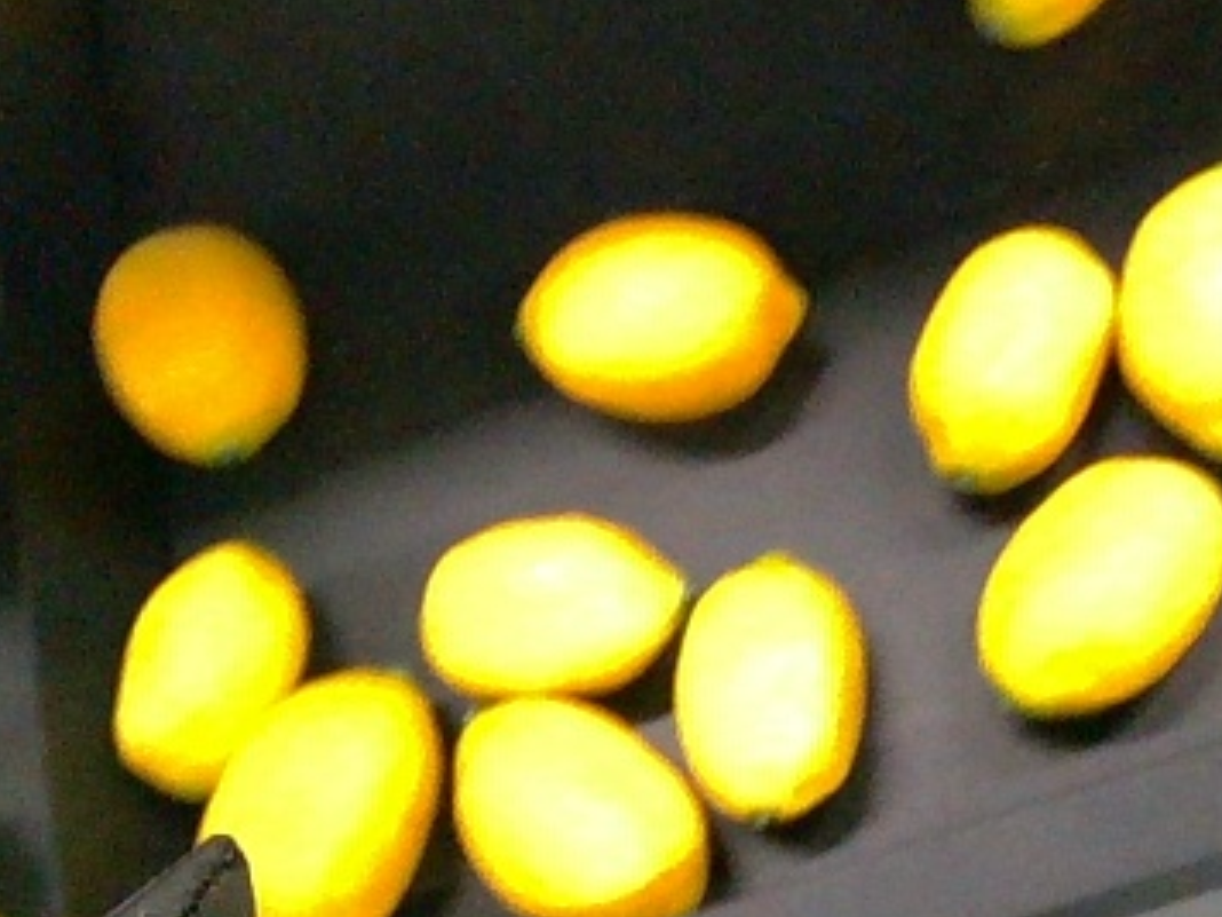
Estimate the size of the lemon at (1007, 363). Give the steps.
True size ≈ 8.1 cm
Edges: (949, 482), (1073, 233)
Apparent size = √((1073 − 949)² + (482 − 233)²) = 278 px
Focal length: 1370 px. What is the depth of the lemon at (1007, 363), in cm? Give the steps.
Distance from the camera = focal length × true size ÷ apparent size = 1370 × 8.1 ÷ 278 = 39.9 cm
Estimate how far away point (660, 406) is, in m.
0.435
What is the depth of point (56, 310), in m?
0.504
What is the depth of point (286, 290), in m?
0.495
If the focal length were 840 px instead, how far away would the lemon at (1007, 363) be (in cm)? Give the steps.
Distance from the camera = focal length × true size ÷ apparent size = 840 × 8.1 ÷ 278 = 24.5 cm
